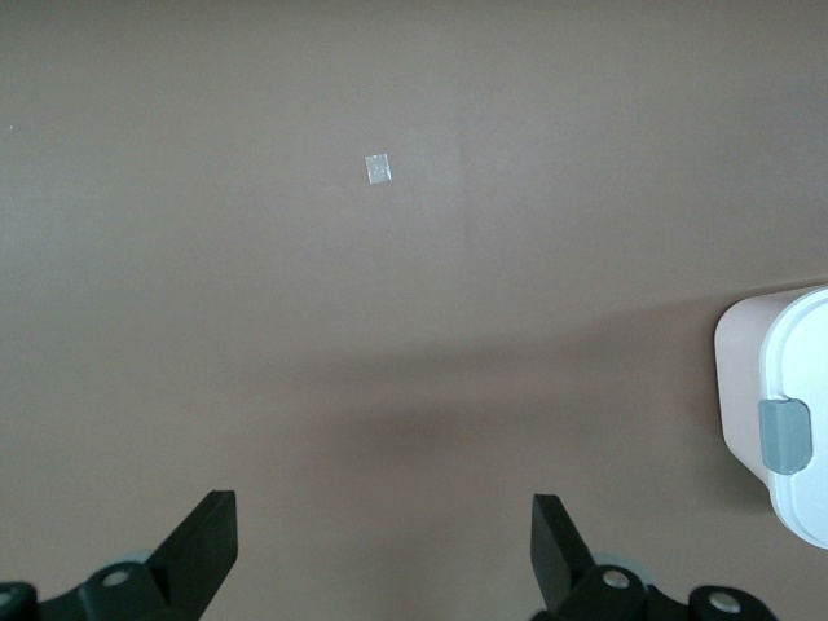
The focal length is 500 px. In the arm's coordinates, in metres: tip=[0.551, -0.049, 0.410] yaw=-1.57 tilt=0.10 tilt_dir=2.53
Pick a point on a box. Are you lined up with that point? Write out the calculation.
Box: at (797, 388)
Where the gripper would land: (429, 309)
Offset right in the picture ~ 0.315 m
Offset up in the picture ~ -0.048 m
Picture right, in the arm's axes = (cos(yaw), sin(yaw)) = (cos(-1.57), sin(-1.57)) = (0.001, -1.000)
Picture up, in the arm's axes = (-sin(yaw), cos(yaw)) = (1.000, 0.001)
Move = offset right * picture right + offset up * picture up = 0.315 * (0.001, -1.000) + (-0.048) * (1.000, 0.001) = (-0.048, -0.315) m
New position = tip + move = (0.551, -0.049) + (-0.048, -0.315) = (0.503, -0.364) m
Distance to move = sqrt((-0.048)**2 + (-0.315)**2) = 0.319 m
Lined up (within 0.02 m)? 0.319 >= 0.02, so no
